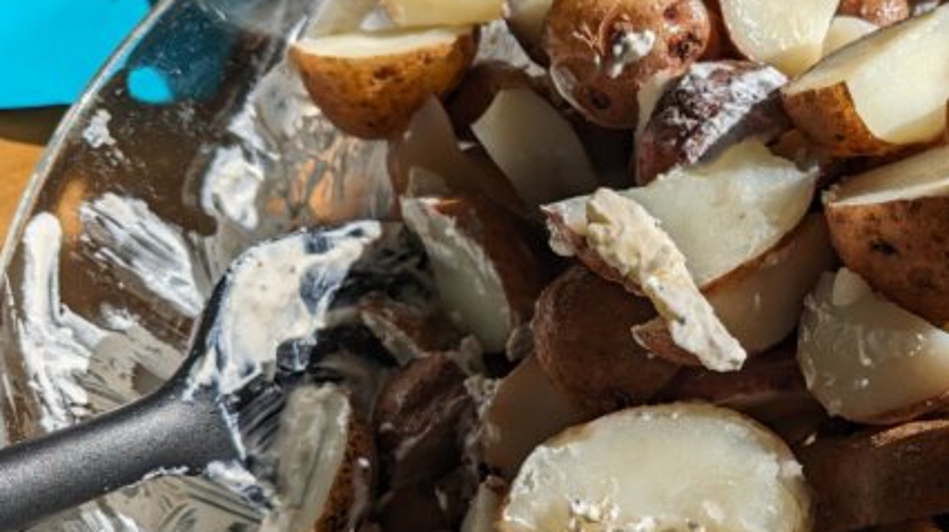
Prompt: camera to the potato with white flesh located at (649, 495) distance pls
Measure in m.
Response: about 0.395 metres

